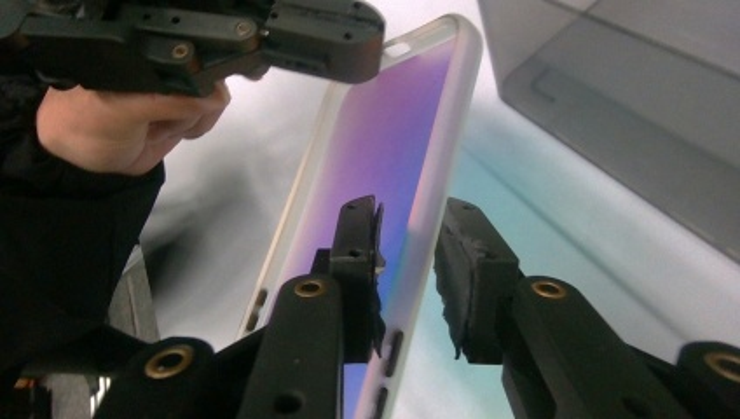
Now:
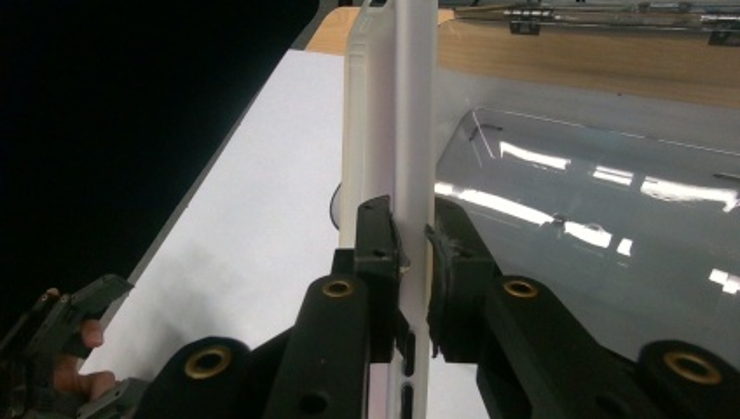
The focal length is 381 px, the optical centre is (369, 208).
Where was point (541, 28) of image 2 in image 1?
out of view
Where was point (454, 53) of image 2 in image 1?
out of view
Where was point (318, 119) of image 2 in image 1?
out of view
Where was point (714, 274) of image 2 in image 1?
out of view
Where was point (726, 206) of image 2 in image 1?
out of view
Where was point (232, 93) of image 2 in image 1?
out of view
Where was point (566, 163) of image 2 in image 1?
out of view
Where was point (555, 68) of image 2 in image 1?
out of view
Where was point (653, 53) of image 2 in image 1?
out of view
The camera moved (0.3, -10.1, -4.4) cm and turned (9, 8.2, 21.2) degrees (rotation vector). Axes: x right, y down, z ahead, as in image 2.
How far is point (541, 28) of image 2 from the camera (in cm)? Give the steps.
Same point in image 1: out of view, so can't triangulate
Depth by eye: about 23.6 cm
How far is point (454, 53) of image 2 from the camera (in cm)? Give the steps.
Same point in image 1: out of view, so can't triangulate
Depth by eye: about 38.2 cm
